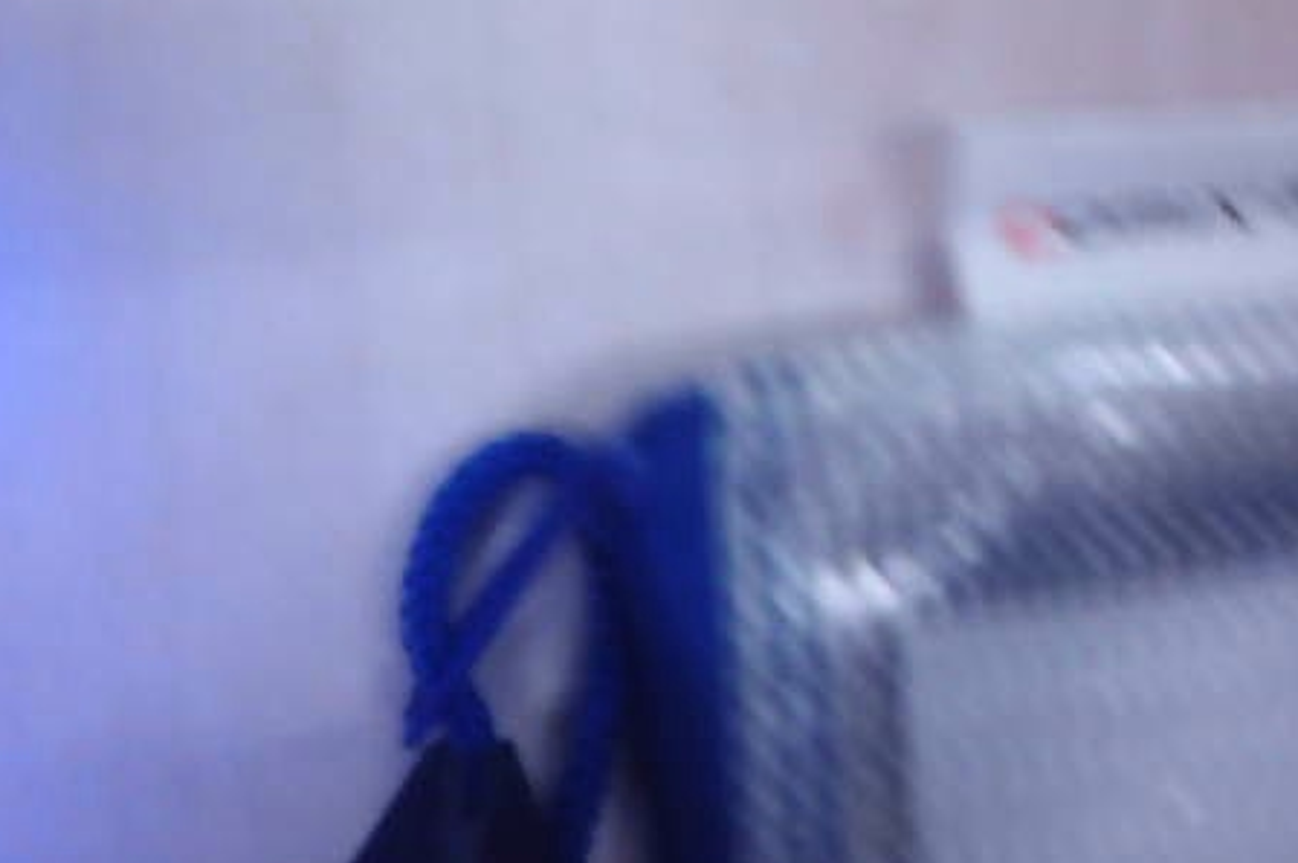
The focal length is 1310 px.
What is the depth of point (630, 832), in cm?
10.7
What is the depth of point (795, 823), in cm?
10.1
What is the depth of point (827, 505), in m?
0.110
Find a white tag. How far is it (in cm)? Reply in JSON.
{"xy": [1235, 201], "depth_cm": 11.4}
